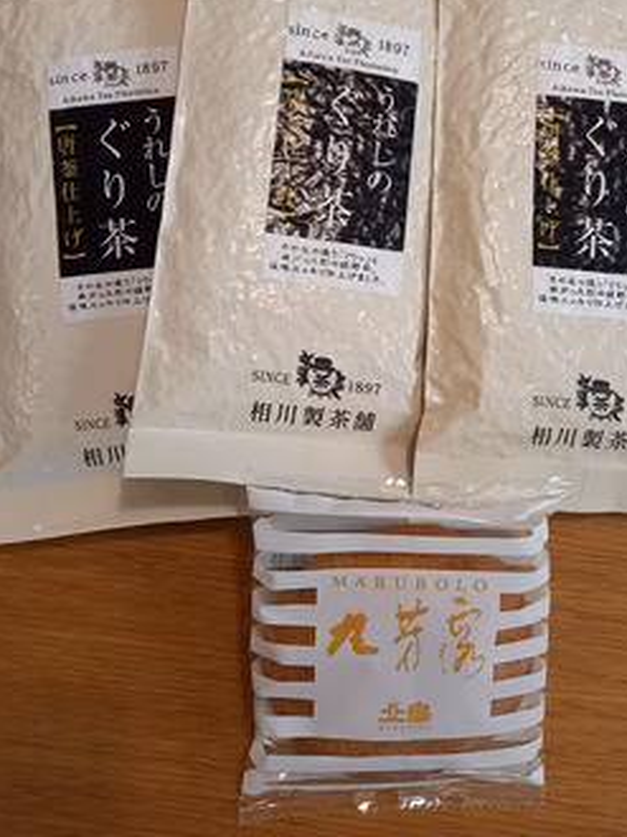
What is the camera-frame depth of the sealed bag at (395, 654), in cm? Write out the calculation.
Edges: (395, 501), (395, 808)
Real size parallel to the image plane: about 9.5 cm
Size in the image = 808 - 501 = 307 px
Focal length: about 730 px
Depth = focal length * real size / size in the image = 730 * 9.5 / 307 = 22.6 cm
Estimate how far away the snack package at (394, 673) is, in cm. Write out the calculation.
Edges: (394, 501), (394, 808)
Real size parallel to the image plane: about 9.5 cm
Size in the image = 808 - 501 = 307 px
Depth = focal length * real size / size in the image = 730 * 9.5 / 307 = 22.6 cm
